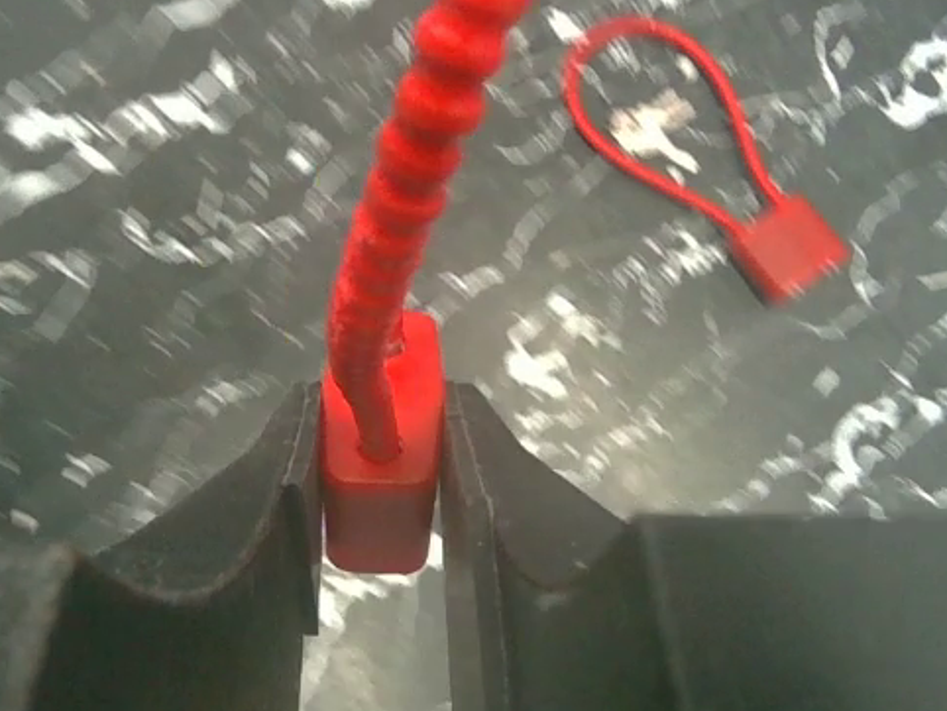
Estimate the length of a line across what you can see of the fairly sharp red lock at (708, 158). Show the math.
Actual span ≈ 14.1 cm
Edge pixels: (585, 35), (824, 274)
Apparent span = √((824 - 585)² + (274 - 35)²) = 338 px
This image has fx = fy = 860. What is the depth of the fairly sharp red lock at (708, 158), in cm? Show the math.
Depth = focal length · actual span / apparent span = 860 · 14.1 / 338 = 35.9 cm
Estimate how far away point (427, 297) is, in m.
0.362
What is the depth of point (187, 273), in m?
0.377
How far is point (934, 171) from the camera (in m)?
0.347
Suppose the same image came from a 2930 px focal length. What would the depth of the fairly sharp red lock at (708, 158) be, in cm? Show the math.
Depth = focal length · actual span / apparent span = 2930 · 14.1 / 338 = 122.2 cm
